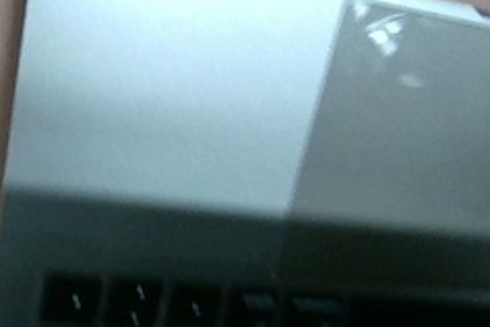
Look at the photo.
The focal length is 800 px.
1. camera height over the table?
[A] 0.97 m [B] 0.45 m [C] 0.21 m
C
